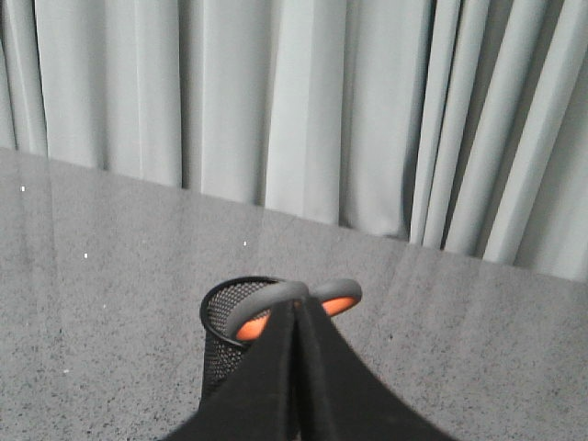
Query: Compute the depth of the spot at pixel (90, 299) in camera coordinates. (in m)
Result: Depth: 0.467 meters.
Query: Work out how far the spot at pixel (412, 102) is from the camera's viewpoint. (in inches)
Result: Approximately 26.7 inches.
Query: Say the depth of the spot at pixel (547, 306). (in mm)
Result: That's 581 millimeters.
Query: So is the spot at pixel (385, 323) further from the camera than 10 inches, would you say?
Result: Yes
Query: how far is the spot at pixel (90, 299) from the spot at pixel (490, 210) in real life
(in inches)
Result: approx 22.9 inches
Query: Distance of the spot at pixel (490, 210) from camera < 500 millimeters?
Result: No
